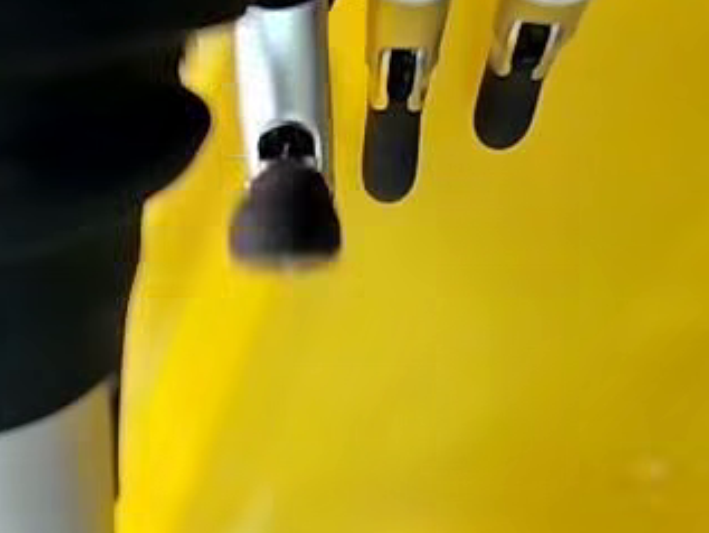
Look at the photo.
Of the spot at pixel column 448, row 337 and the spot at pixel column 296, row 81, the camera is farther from the spot at pixel column 448, row 337.
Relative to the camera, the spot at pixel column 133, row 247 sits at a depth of 0.065 m.
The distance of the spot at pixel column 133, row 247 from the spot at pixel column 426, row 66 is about 0.091 m.
